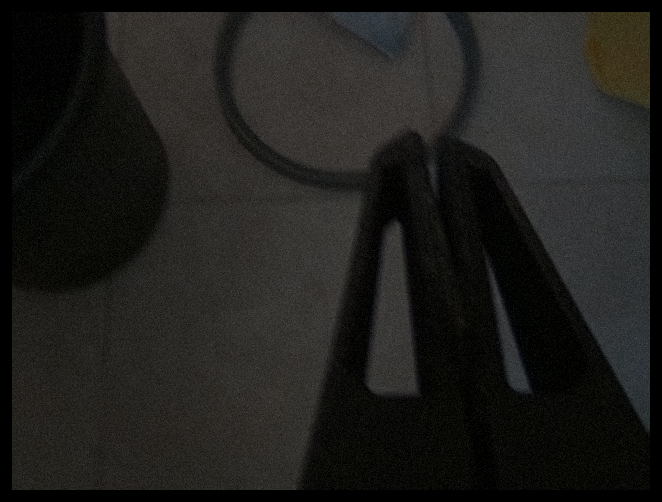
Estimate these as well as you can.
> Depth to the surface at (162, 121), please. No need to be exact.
73 cm
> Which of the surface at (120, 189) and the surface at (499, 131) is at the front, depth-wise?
The surface at (120, 189)
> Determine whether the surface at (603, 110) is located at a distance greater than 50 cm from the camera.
Yes
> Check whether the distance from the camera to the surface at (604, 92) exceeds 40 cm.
Yes
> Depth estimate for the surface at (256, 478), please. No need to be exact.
65 cm
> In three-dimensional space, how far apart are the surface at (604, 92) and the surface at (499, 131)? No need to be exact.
11 cm
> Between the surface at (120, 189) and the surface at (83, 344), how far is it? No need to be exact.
18 cm
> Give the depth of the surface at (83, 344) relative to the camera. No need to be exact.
69 cm
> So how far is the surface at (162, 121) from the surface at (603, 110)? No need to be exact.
43 cm
